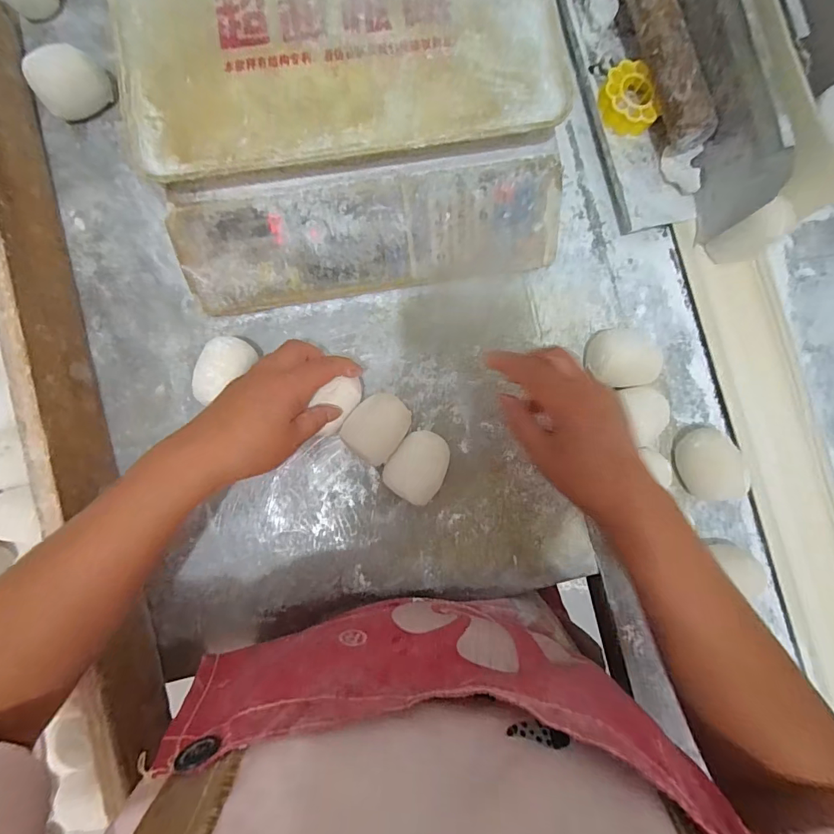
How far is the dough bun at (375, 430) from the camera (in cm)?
39.6
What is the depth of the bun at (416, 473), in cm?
39.5
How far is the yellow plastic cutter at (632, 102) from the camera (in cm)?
43.1
